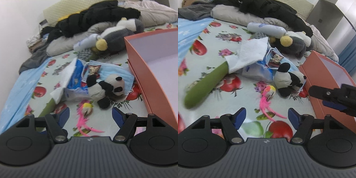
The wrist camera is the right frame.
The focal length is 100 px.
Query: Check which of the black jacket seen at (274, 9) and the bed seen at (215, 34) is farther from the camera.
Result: the black jacket
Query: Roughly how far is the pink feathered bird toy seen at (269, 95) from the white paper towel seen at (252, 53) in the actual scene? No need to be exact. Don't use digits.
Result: one hundred twenty-seven millimetres
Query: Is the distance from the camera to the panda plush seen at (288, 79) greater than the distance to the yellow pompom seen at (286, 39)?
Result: no
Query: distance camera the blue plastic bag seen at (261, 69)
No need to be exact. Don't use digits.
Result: two hundred ninety-two millimetres
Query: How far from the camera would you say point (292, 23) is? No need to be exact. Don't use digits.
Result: five hundred seventy-two millimetres
